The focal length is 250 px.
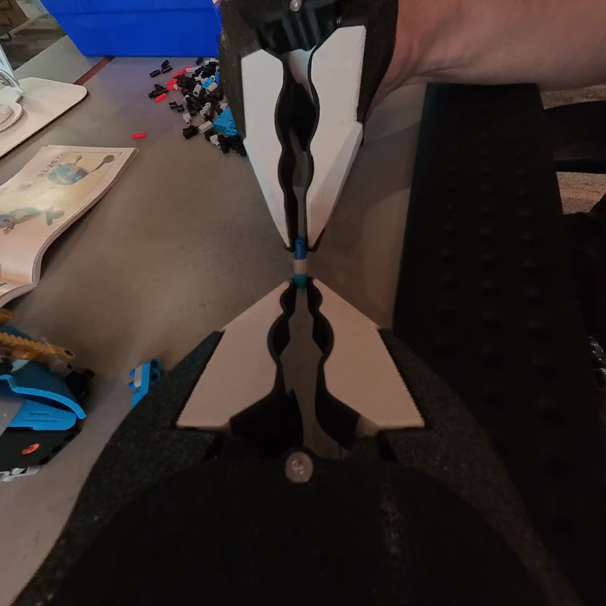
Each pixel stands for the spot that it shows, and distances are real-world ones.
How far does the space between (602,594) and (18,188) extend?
516mm

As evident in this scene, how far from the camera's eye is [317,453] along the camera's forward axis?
0.475 feet

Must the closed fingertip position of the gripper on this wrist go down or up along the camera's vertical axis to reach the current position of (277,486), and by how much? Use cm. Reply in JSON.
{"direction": "down", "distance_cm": 5.0}

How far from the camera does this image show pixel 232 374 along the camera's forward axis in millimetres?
76

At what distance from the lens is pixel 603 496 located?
108 mm

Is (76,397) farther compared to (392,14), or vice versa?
(76,397)

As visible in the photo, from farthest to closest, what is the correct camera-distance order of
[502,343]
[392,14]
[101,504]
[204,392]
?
[502,343] > [392,14] > [204,392] > [101,504]

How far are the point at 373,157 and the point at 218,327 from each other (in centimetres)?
21.9

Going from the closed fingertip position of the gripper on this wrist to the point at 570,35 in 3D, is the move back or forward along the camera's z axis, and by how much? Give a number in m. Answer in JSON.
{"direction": "forward", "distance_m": 0.053}

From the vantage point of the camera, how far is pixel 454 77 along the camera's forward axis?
0.235 metres

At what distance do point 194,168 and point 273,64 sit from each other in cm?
17.7

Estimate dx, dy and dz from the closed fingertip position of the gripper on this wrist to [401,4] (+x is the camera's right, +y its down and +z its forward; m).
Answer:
(0.066, -0.186, 0.018)

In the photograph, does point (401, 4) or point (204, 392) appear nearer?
point (204, 392)

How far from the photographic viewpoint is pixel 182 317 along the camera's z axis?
192 millimetres

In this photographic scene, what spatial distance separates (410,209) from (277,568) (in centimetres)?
22.9

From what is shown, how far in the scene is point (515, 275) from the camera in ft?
0.519

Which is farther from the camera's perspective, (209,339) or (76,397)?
(76,397)

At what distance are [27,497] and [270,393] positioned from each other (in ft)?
0.628

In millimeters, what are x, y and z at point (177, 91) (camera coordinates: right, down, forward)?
(-173, -291, 350)

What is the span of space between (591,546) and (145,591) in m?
0.163

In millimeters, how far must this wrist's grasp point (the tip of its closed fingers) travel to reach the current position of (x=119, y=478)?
118

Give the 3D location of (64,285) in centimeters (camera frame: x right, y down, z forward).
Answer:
(-20.4, -1.5, 21.7)

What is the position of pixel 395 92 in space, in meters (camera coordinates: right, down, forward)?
(0.108, -0.248, 0.299)

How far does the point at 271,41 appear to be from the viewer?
0.132m

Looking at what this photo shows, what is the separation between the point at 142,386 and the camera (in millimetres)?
158

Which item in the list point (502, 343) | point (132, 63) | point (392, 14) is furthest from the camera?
point (132, 63)

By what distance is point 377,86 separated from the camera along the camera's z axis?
119 millimetres
